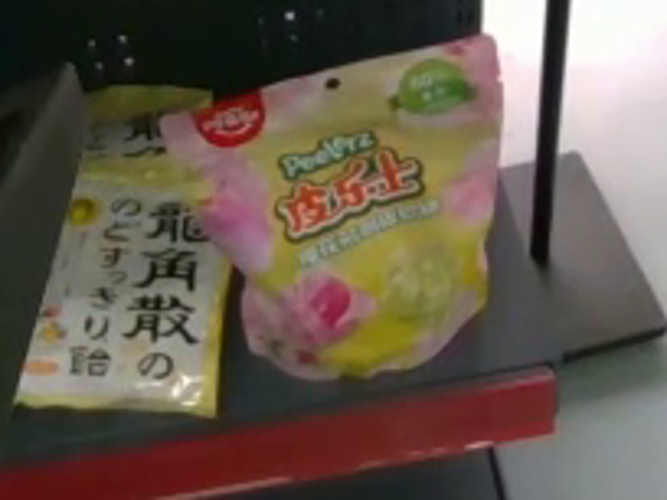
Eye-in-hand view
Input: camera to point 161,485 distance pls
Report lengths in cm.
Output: 67.3
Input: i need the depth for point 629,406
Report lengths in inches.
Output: 52.4
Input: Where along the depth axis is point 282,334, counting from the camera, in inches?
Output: 25.4
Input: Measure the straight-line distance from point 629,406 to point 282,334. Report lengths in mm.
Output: 804
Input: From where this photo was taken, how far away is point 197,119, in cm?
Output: 53.8
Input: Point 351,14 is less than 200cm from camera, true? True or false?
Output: true
